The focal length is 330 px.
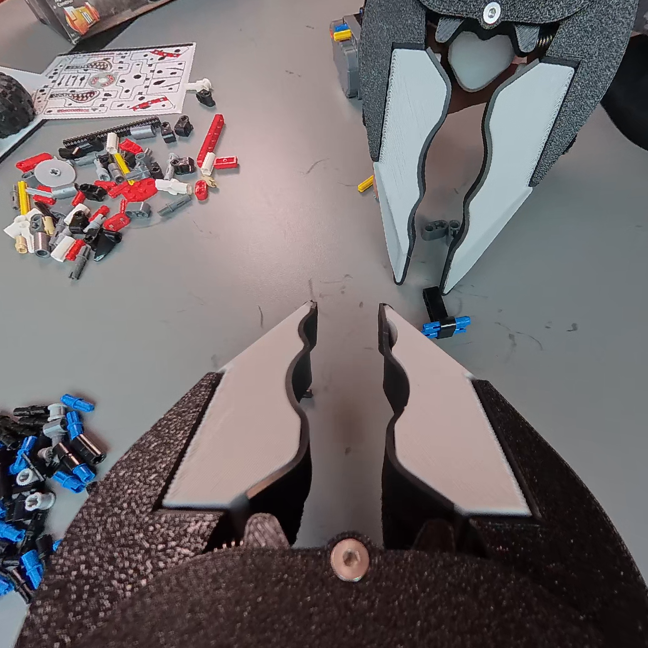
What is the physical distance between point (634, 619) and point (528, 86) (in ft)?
0.534

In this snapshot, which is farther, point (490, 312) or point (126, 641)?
point (490, 312)

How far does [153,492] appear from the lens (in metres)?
0.066

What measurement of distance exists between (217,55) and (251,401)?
37.0 centimetres

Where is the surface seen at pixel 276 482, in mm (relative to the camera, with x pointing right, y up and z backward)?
(-9, -32, -66)

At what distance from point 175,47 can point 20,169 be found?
185 millimetres

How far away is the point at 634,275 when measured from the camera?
0.181 m

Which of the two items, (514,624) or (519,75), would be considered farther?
(519,75)

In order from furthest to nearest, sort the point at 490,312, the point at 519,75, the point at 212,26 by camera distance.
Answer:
the point at 212,26 → the point at 490,312 → the point at 519,75

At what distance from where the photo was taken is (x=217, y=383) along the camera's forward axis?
94mm

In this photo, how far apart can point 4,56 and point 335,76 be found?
32.9 cm

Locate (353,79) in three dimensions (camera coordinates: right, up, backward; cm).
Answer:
(2.4, 18.4, -26.6)

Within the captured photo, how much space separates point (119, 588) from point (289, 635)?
1.12 inches

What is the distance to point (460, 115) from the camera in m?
0.261

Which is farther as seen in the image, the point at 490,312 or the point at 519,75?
the point at 490,312

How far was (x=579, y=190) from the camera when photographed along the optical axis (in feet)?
0.701

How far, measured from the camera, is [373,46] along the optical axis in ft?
0.462

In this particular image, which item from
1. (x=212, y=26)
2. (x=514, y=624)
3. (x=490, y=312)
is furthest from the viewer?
(x=212, y=26)

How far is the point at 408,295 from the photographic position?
7.59 inches

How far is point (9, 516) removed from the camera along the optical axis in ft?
0.515

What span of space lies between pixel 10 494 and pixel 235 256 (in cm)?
16.1

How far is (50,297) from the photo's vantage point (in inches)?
8.68

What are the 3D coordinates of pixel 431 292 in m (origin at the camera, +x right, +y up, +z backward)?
(0.061, 0.017, -0.184)
